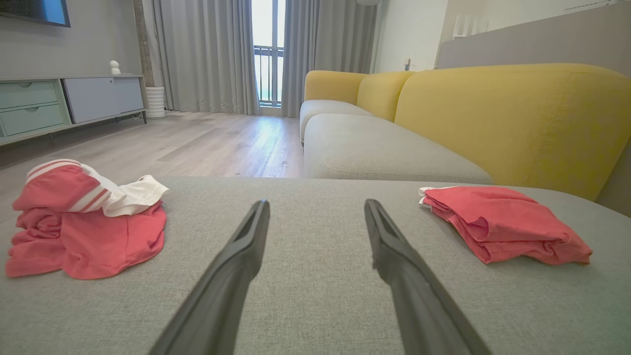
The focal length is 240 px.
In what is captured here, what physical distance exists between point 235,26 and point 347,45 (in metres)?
1.560

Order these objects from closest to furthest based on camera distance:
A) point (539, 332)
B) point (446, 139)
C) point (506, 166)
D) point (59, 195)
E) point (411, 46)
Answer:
point (539, 332), point (59, 195), point (506, 166), point (446, 139), point (411, 46)

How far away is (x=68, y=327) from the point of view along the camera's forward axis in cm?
18.3

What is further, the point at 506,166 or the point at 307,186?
the point at 506,166

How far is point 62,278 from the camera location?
0.222 metres

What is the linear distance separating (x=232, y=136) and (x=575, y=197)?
235.0cm

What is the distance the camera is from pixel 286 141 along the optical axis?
90.53 inches

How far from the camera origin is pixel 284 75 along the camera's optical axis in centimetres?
347.2

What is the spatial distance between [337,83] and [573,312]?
2802mm

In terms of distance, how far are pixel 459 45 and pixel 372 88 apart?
80.2 centimetres

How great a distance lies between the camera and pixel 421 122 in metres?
1.309

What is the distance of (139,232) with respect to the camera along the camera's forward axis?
27.9 centimetres

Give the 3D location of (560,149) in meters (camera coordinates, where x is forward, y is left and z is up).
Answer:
(0.638, -0.680, 0.106)

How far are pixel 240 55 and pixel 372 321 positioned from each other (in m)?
3.883

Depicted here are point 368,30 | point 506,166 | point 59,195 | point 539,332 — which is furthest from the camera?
point 368,30

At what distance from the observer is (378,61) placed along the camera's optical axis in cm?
305.8

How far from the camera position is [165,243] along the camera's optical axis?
276 mm

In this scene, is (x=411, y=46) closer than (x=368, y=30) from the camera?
Yes

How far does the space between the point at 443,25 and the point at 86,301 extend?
219.7 cm

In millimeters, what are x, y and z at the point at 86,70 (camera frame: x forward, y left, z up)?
(2153, 2159, 1108)

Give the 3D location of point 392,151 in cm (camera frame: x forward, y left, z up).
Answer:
(79.5, -25.4, 12.0)

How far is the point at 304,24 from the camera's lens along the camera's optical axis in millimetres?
3236

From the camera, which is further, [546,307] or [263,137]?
[263,137]
